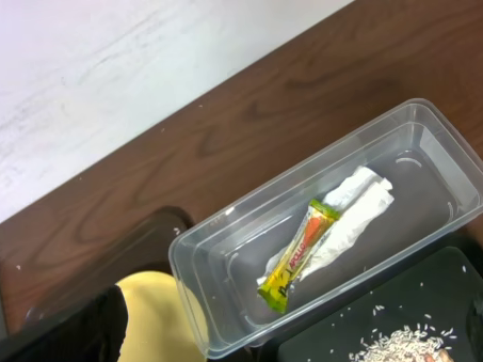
- how much do we shift the wrist sideways to center the fingers on the orange-and-green wrapper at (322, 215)
Answer in a sentence.
- I'd say 35 millimetres right.
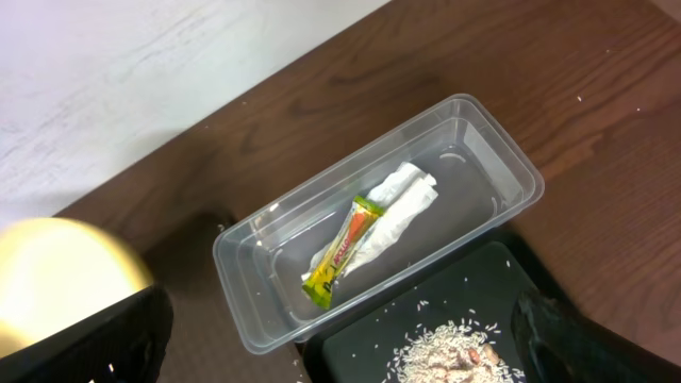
- how much do we shift the wrist sideways to center the fingers on the orange-and-green wrapper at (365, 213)
Answer in a sentence.
- I'd say 32 millimetres right.
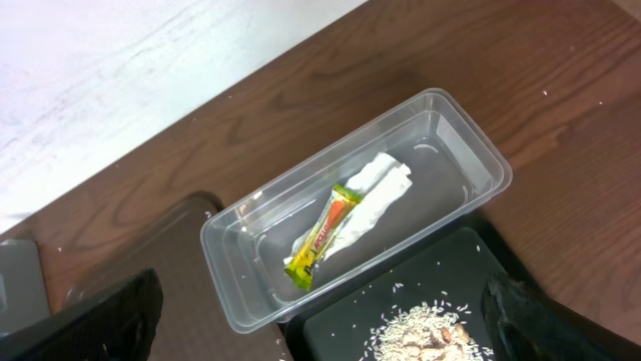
- how much do we shift the wrist sideways to center the fingers on the orange-and-green wrapper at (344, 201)
Answer in a sentence.
- I'd say 32 millimetres right.
